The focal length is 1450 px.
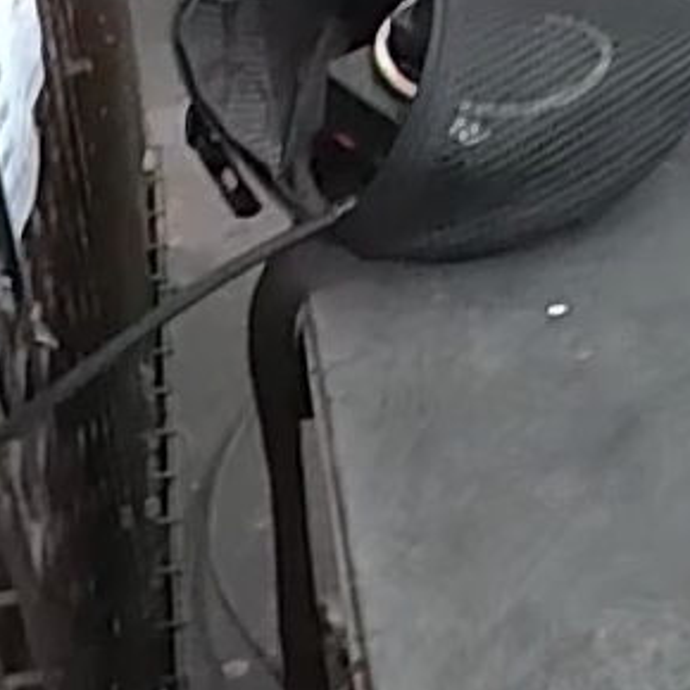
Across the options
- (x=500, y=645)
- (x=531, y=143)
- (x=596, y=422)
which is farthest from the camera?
(x=531, y=143)

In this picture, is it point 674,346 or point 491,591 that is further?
point 674,346

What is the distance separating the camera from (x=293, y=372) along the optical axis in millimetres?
443

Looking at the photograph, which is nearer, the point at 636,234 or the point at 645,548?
the point at 645,548

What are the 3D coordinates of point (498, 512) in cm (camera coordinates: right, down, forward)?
(4.1, 4.5, 39.5)

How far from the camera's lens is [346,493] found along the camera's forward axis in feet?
1.312

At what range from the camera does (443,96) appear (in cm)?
44.1

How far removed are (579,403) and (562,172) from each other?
84 mm

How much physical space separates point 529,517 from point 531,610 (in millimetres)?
29

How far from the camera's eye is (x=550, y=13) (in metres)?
0.514

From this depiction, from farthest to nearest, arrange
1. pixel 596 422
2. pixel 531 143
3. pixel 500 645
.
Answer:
pixel 531 143
pixel 596 422
pixel 500 645

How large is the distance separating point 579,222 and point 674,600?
0.139 m

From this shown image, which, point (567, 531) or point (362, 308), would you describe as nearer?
point (567, 531)

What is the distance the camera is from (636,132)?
0.471 meters

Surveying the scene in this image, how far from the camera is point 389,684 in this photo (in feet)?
1.190

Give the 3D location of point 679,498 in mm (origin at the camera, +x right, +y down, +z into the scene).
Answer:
(92, 42, 401)

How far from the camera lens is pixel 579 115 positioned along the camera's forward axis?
1.530 feet

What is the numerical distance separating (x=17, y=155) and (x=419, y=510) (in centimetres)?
26.9

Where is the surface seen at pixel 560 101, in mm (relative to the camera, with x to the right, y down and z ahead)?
(70, -79, 465)

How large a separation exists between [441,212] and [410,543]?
11.6cm

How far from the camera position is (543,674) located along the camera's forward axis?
1.187 ft

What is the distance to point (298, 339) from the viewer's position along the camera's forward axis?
44.7 centimetres

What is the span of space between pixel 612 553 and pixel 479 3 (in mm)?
186
